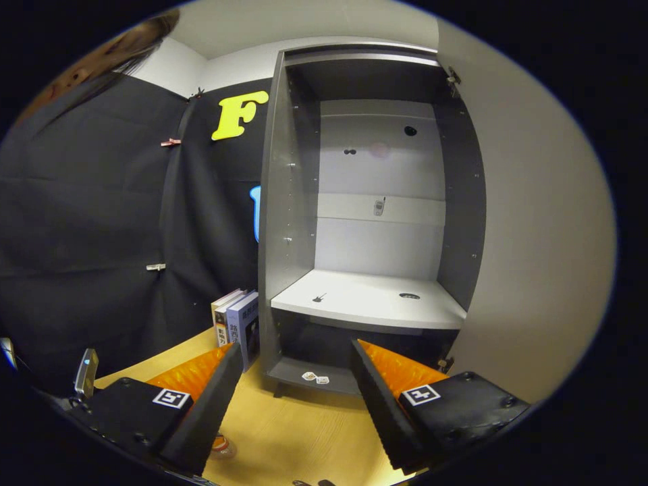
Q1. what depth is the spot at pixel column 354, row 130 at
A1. 557 mm

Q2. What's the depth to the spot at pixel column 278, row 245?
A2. 377 mm

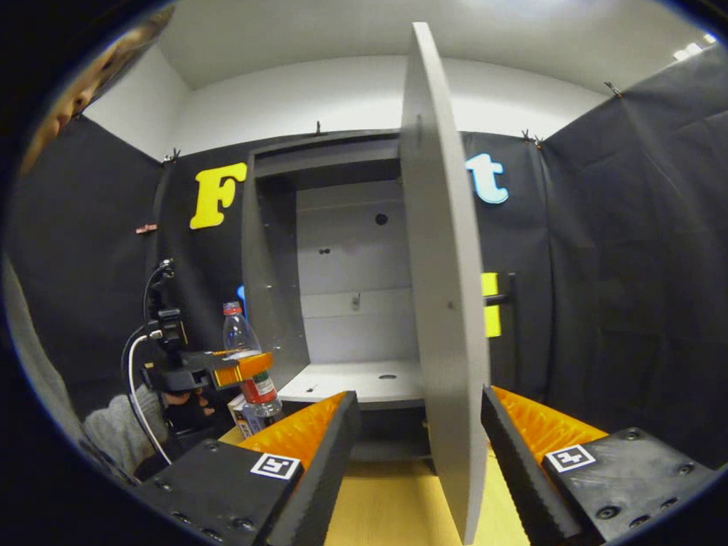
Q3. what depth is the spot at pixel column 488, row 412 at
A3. 111 mm

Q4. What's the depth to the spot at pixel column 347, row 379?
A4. 656 mm

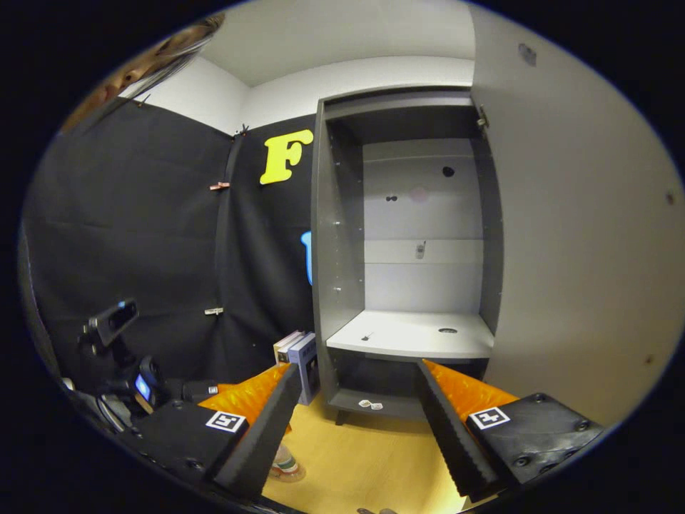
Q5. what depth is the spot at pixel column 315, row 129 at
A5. 436 mm

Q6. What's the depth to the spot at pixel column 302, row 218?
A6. 881 mm

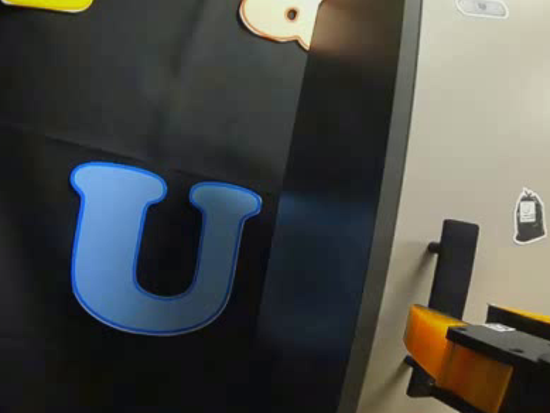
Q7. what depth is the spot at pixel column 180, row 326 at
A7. 718 mm

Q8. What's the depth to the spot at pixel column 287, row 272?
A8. 529 mm

